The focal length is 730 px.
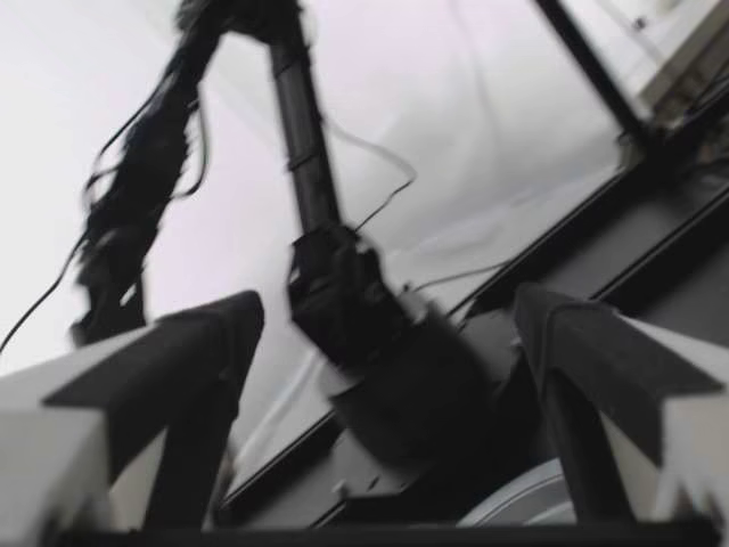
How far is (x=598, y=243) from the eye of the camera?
26.15 inches

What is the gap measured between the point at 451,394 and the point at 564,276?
0.589 ft

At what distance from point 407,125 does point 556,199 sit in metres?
0.209

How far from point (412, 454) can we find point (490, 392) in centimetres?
7.6

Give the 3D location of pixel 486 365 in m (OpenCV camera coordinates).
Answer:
(0.081, 0.077, 0.589)

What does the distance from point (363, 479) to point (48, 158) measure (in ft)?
1.968

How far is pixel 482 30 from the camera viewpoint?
764mm

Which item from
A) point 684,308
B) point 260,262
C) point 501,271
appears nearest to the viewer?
point 684,308

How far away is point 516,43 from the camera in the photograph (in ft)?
2.475

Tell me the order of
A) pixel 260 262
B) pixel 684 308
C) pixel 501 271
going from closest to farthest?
pixel 684 308, pixel 501 271, pixel 260 262

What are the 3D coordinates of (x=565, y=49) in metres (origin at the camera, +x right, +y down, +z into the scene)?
(0.169, -0.209, 0.687)

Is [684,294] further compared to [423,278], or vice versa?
[423,278]

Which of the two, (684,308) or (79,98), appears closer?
(684,308)

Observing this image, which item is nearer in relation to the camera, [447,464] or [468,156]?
[447,464]

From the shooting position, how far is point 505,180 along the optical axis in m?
0.874

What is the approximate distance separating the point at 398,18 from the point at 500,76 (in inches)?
5.13

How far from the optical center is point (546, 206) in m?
0.811

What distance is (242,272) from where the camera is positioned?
1018 mm

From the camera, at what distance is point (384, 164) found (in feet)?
3.118

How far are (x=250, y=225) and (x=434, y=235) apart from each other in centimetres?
26.3

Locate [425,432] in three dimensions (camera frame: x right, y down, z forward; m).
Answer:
(0.029, 0.123, 0.549)

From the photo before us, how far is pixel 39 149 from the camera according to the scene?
0.904m

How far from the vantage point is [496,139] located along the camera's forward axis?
843 millimetres
